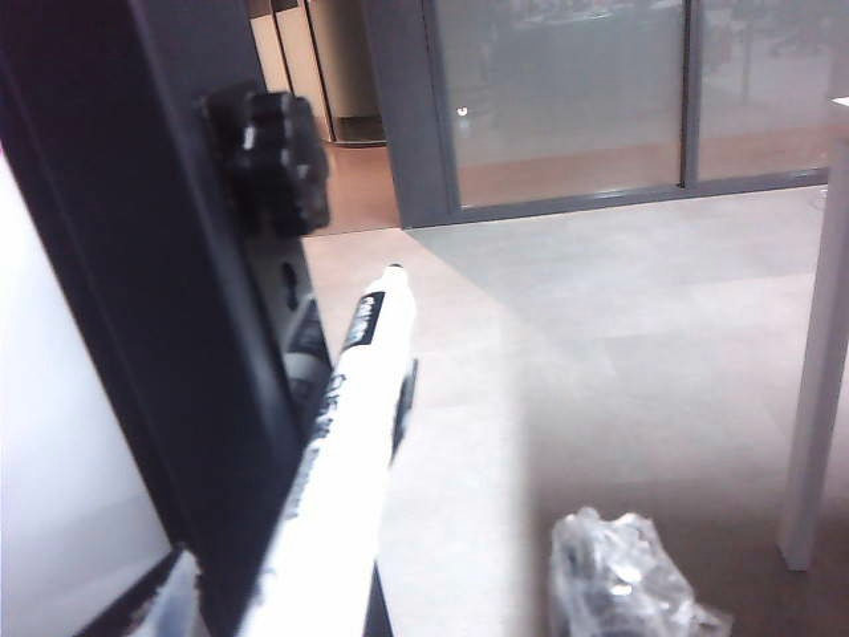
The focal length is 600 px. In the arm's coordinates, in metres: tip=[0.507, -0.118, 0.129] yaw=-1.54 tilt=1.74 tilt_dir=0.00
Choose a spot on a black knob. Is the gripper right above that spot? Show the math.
Black knob: pixel (272, 151)
Going straight down, the gripper lands at: (375, 551)
Gap right in the picture ~ -0.007 m
Gap up in the picture ~ 0.015 m
Picture right, in the arm's axes = (cos(yaw), sin(yaw)) = (cos(-1.54), sin(-1.54)) = (0.031, -1.000)
Picture up, in the arm's axes = (-sin(yaw), cos(yaw)) = (1.000, 0.031)
Move = gap right * picture right + gap up * picture up = -0.007 * (0.031, -1.000) + 0.015 * (1.000, 0.031) = (0.015, 0.007) m
Target = tip + move = (0.507, -0.118) + (0.015, 0.007) = (0.522, -0.111) m
Length of the move = sqrt(0.015**2 + 0.007**2) = 0.017 m
Lined up (within 0.02 m)? 0.017 < 0.02, so yes
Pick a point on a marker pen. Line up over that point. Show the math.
Marker pen: pixel (352, 413)
Going straight down, the gripper lands at: (375, 551)
Gap right in the picture ~ -0.004 m
Gap up in the picture ~ 0.019 m
Picture right, in the arm's axes = (cos(yaw), sin(yaw)) = (cos(-1.54), sin(-1.54)) = (0.031, -1.000)
Picture up, in the arm's axes = (-sin(yaw), cos(yaw)) = (1.000, 0.031)
Move = gap right * picture right + gap up * picture up = -0.004 * (0.031, -1.000) + 0.019 * (1.000, 0.031) = (0.019, 0.005) m
Target = tip + move = (0.507, -0.118) + (0.019, 0.005) = (0.526, -0.113) m
Length of the move = sqrt(0.019**2 + 0.005**2) = 0.01965 m
Already lined up (within 0.02 m)? 0.01965 < 0.02, so yes
